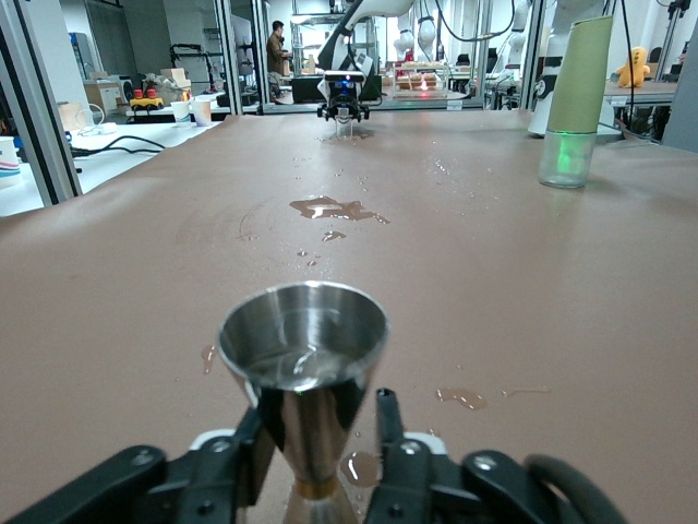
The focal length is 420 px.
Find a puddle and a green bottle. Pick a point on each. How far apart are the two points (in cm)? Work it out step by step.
Puddle: pixel (327, 207), depth: about 60.1 cm
Green bottle: pixel (575, 98), depth: about 61.3 cm
Gap across the image: about 39.6 cm
Depth gap = 61.3 - 60.1 = 1.2 cm
Distance = sqrt(gap across the image^2 + depth gap^2) = sqrt(39.6^2 + 1.2^2) = 39.6 cm
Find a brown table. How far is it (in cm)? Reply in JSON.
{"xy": [545, 295], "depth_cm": 36.4}
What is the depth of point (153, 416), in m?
0.25
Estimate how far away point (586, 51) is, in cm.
58.7
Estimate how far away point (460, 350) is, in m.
0.30
